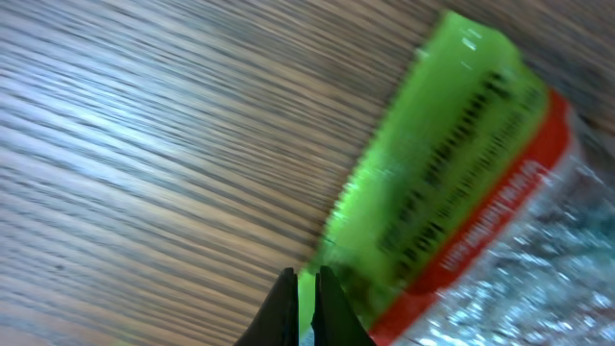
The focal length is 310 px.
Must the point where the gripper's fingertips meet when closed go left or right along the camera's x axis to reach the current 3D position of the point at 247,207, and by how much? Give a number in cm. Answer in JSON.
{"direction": "left", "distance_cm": 1.8}

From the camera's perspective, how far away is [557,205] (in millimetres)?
75

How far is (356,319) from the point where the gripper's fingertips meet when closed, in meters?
0.032

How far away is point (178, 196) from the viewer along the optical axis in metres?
0.099

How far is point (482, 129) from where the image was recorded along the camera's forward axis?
0.072 metres

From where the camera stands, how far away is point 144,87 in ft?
0.266

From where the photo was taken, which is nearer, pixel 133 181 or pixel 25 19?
pixel 25 19

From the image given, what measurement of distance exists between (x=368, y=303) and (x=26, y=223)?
118mm

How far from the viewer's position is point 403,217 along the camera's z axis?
0.082m

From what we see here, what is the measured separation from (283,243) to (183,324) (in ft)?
0.219

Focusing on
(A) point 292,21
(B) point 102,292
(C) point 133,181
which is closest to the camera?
(A) point 292,21

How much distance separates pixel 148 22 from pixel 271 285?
0.306 feet

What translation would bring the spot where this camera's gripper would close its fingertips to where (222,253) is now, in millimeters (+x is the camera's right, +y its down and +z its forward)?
(-29, -6, 15)

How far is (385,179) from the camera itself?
0.083 metres

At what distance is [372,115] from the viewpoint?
0.270ft

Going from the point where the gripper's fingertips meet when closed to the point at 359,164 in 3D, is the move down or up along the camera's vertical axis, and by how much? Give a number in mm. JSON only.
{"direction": "up", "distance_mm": 36}

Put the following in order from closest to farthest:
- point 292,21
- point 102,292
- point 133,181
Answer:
point 292,21 < point 133,181 < point 102,292

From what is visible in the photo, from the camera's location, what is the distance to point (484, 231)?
0.077 meters

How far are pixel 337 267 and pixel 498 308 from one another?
1.86 inches

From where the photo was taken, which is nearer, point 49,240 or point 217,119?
point 217,119

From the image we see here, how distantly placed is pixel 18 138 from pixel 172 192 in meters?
0.046

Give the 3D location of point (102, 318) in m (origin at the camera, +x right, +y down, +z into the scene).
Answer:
(-0.090, 0.063, 0.134)

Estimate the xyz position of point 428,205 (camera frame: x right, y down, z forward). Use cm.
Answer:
(3.0, 0.8, 7.9)

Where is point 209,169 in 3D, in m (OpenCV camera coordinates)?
(-0.029, -0.001, 0.093)

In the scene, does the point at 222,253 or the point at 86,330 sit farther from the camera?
the point at 86,330

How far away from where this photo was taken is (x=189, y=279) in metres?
0.118

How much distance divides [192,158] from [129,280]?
6.6 centimetres
